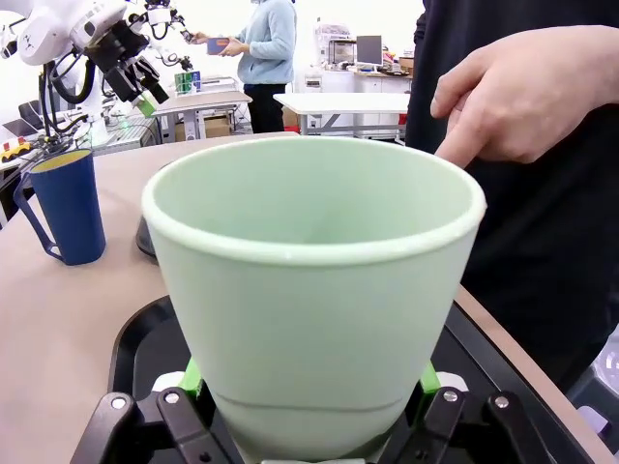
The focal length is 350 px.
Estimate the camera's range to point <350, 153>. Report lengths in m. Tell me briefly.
Maybe 0.113 meters.
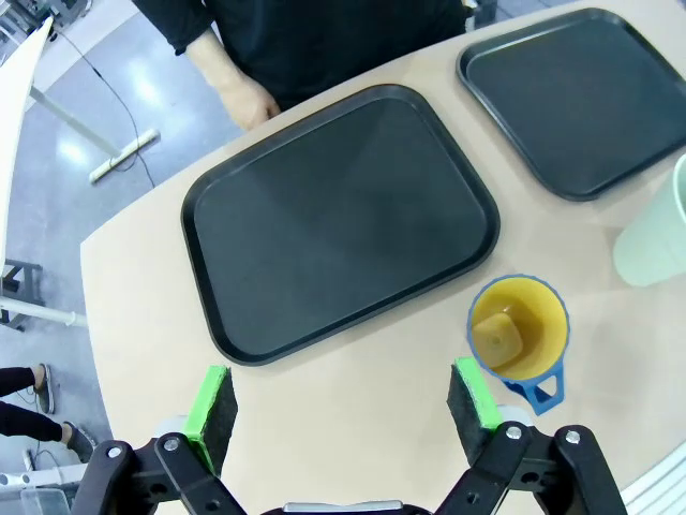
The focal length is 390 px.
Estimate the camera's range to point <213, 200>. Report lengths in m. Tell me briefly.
Maybe 0.481 meters.
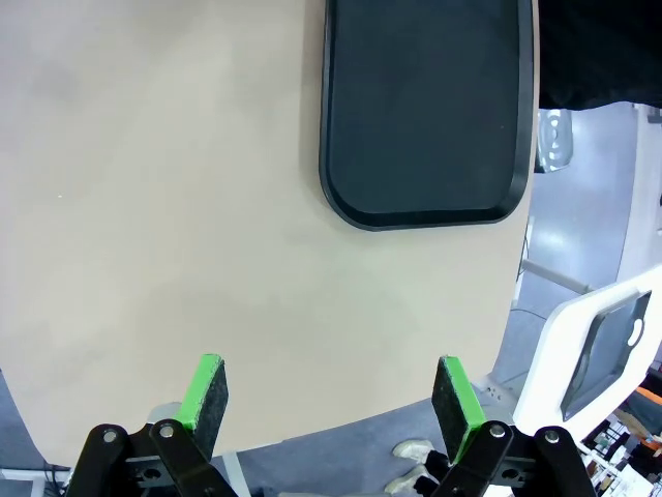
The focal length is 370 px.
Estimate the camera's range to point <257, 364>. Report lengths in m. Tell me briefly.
Maybe 0.348 meters.
